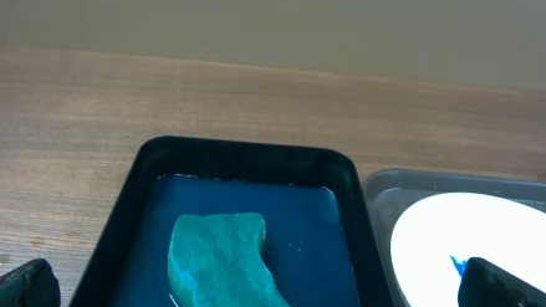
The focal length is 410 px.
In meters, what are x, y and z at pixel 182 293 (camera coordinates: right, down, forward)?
(-0.058, 0.089, 0.257)

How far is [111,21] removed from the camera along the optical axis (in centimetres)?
56.7

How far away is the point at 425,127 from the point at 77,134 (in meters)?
0.406

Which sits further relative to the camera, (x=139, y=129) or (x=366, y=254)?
(x=139, y=129)

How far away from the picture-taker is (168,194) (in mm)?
352

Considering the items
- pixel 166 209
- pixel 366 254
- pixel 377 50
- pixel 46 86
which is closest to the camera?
pixel 366 254

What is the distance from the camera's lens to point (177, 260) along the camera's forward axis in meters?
0.263

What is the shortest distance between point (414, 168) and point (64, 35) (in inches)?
20.34

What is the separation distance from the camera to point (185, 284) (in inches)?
9.94

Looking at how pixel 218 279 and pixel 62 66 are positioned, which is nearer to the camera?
pixel 218 279

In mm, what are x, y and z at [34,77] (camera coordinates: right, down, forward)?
(-309, -98, 507)

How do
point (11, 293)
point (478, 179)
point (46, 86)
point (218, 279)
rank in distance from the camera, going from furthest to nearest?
point (46, 86) → point (478, 179) → point (218, 279) → point (11, 293)

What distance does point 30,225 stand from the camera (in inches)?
12.22

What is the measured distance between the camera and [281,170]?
0.371 m

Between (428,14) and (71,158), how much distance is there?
19.48 inches

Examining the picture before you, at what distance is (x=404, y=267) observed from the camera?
298mm

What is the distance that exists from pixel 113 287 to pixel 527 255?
32.0 cm

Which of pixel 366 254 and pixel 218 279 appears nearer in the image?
pixel 218 279

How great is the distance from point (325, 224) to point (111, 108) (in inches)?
11.19

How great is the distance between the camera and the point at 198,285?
0.817 feet

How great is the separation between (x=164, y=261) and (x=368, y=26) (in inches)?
17.30

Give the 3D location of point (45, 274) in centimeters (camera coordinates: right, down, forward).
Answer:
(-5.2, 2.8, 9.1)

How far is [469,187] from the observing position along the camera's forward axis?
1.313 ft
